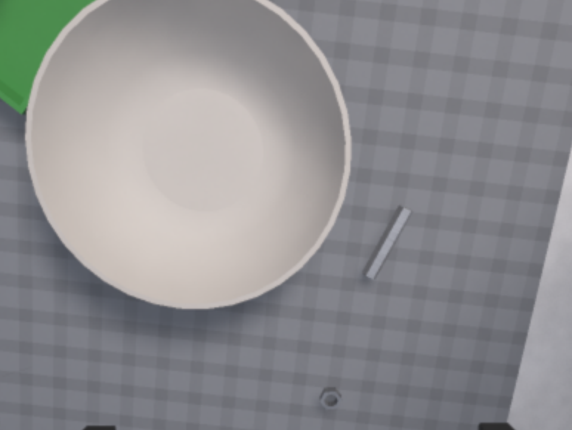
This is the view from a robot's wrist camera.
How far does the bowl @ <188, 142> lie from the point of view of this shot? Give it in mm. 315 mm
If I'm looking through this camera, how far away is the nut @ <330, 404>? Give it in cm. 33.8 cm
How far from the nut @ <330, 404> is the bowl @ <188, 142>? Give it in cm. 19.4 cm
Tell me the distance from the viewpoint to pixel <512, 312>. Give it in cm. 32.9 cm
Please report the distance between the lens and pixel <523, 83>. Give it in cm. 30.9 cm
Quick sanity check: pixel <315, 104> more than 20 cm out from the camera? yes
